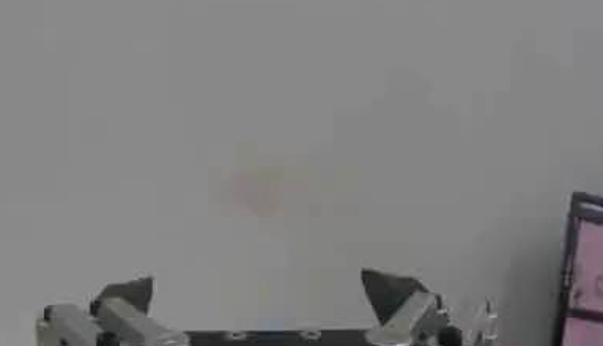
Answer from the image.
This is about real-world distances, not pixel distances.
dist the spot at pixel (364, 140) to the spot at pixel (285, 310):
26.4 cm
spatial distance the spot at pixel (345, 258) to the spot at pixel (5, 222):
46.5 cm
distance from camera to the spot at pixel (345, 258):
74.8 cm
